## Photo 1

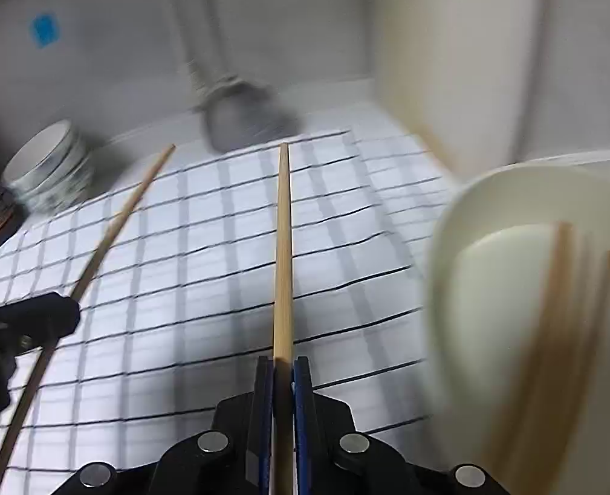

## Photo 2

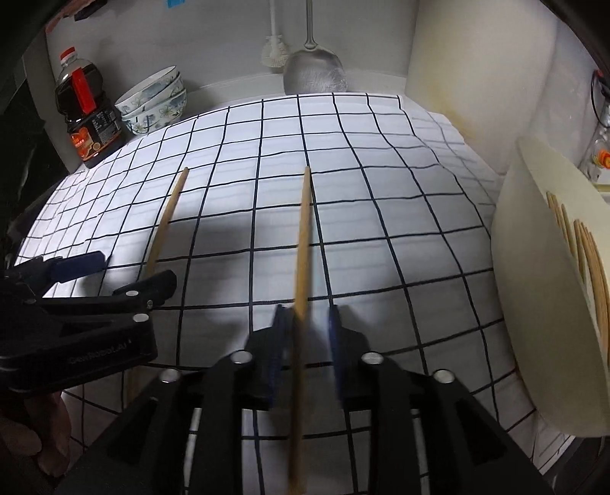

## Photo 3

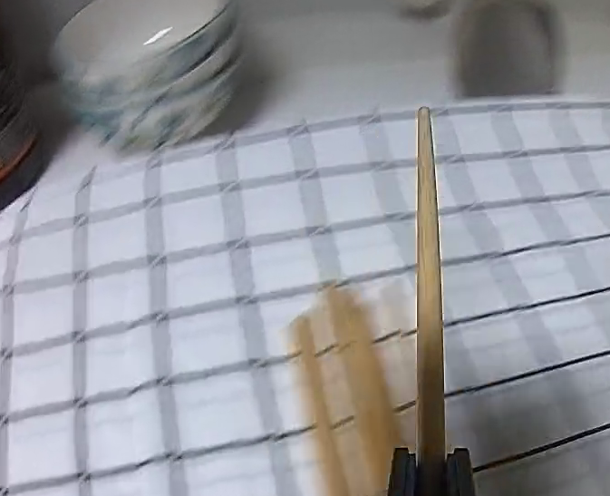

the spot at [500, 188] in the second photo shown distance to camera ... 7.6 inches.
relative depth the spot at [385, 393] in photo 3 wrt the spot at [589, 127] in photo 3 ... -4.7 inches.
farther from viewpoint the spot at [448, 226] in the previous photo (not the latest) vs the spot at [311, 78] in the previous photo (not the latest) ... The spot at [311, 78] in the previous photo (not the latest).
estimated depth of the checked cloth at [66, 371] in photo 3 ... 10.4 inches.
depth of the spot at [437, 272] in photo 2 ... 5.5 inches.
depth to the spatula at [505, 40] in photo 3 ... 14.4 inches.
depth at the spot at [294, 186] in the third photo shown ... 13.2 inches.
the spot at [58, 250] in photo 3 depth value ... 12.2 inches.
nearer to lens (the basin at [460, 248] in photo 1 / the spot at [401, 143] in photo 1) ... The basin at [460, 248] in photo 1.
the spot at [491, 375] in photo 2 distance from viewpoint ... 3.8 inches.
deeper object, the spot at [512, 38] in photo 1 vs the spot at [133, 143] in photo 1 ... The spot at [133, 143] in photo 1.
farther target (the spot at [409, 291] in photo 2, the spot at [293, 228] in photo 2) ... The spot at [293, 228] in photo 2.
